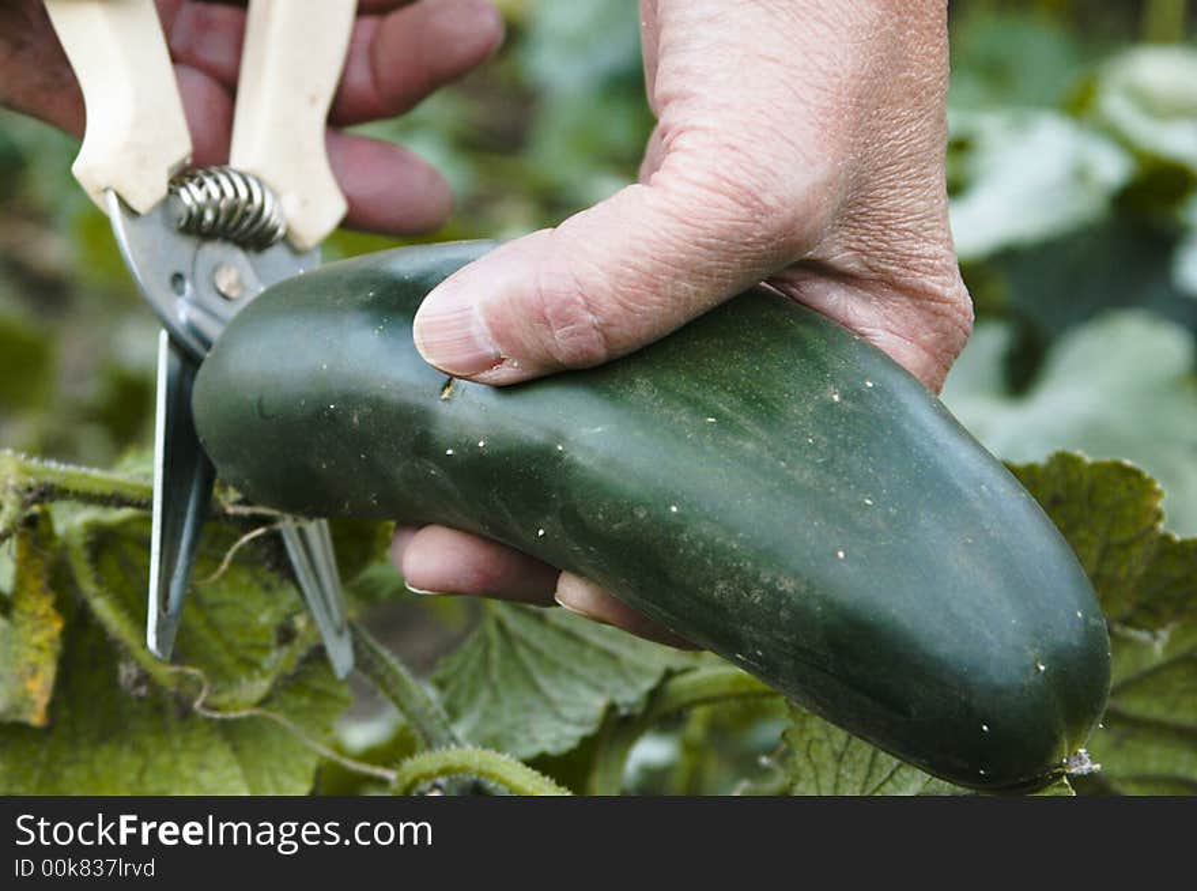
1. Hey, which is nearer the camera, the metal blade of shears seen at (x=176, y=495) or the large cucumber seen at (x=698, y=501)?
The large cucumber.
2. how far away is the metal blade of shears seen at (x=176, y=495) from the coiled metal spring seen at (x=227, y=207)
(in centimeters)
6.2 centimetres.
3. Determine whether the spot at pixel (x=1067, y=755) or the spot at pixel (x=1139, y=601) is closer to the camera.
The spot at pixel (x=1067, y=755).
